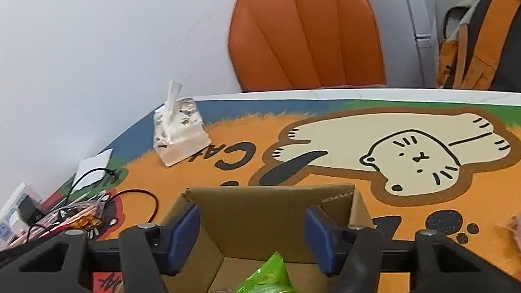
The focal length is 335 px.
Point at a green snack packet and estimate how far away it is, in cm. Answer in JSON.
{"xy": [269, 283], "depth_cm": 24.1}
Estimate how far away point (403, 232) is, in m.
0.279
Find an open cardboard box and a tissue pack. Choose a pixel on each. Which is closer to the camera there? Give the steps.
Open cardboard box: pixel (267, 216), depth ≈ 26.5 cm
Tissue pack: pixel (180, 131), depth ≈ 53.9 cm
Depths: 26.5 < 53.9
Closer to the camera: open cardboard box
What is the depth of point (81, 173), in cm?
68.1
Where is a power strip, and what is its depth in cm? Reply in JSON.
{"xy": [13, 225], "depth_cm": 50.2}
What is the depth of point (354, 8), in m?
0.898
